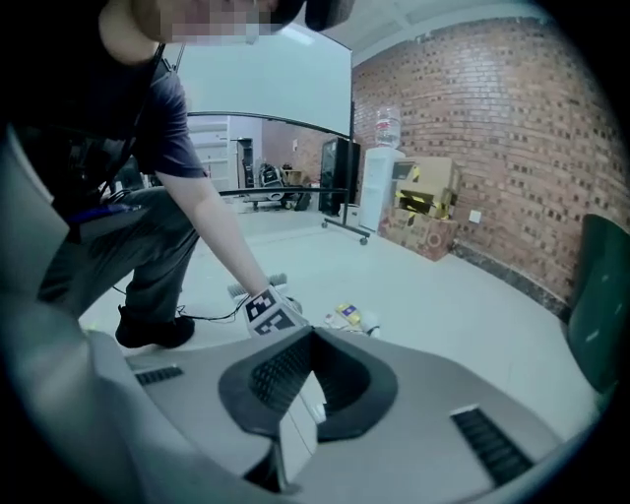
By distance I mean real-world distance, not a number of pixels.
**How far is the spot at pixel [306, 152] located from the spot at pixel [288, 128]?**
126 cm

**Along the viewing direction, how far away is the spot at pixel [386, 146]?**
121 cm

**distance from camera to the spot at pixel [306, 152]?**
290 cm

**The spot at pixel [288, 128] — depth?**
329 cm

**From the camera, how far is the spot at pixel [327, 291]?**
64 cm

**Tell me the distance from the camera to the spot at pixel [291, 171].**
289 cm

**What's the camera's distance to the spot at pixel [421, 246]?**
101 cm

